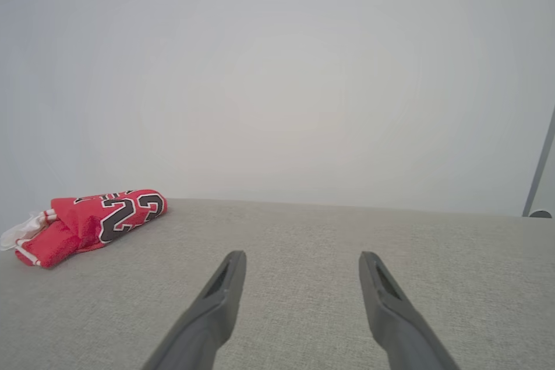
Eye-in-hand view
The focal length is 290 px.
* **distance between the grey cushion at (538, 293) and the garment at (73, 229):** 54 cm
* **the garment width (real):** 8 cm
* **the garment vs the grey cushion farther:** the garment
